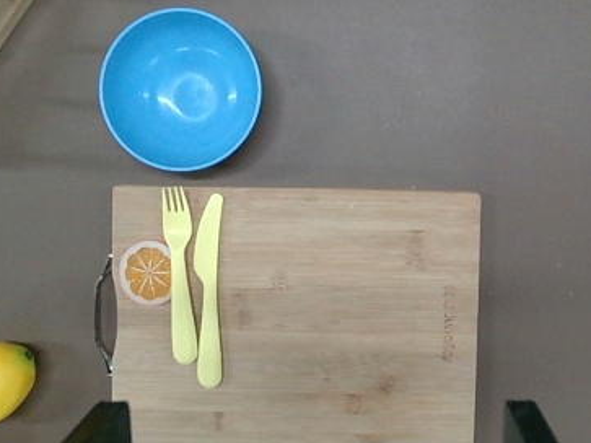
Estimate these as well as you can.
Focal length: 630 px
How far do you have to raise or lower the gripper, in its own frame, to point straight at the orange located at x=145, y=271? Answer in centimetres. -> Down by 5.7 centimetres
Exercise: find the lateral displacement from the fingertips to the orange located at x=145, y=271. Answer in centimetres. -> Left by 18.0 centimetres
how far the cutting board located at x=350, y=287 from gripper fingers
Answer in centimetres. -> 40.2 centimetres
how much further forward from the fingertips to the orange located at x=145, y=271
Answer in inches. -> 15.5 inches
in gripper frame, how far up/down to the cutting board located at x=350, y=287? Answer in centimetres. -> Down by 7.2 centimetres
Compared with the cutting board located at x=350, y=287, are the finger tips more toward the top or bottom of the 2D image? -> Bottom
